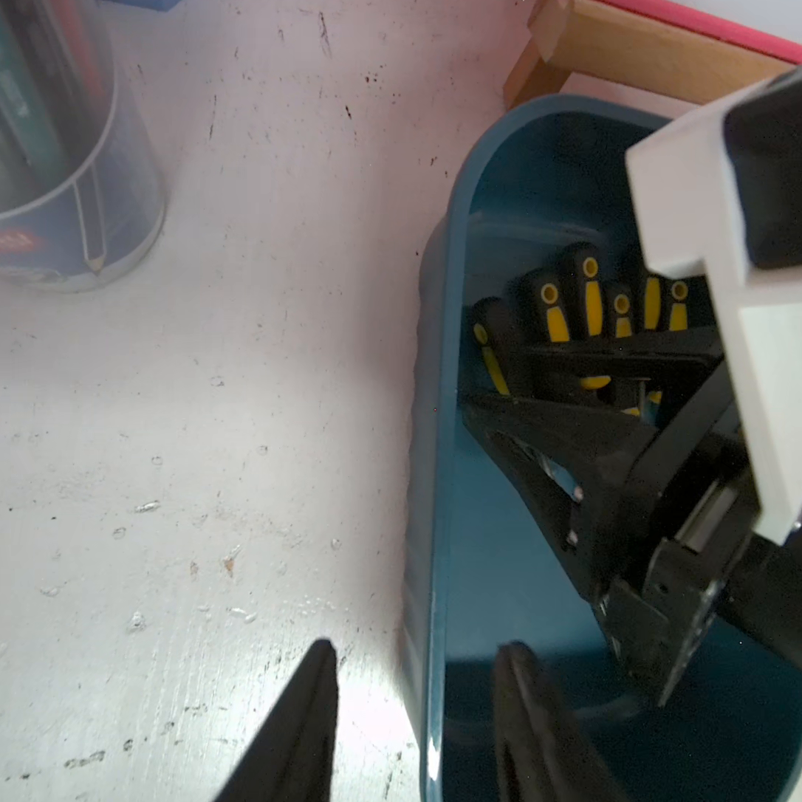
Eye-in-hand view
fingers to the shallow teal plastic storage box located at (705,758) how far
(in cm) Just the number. 18.8
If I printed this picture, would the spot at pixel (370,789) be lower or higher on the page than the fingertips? lower
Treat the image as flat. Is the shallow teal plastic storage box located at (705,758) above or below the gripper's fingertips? below
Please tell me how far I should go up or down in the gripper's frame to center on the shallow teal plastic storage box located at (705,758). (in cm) down: 13.2
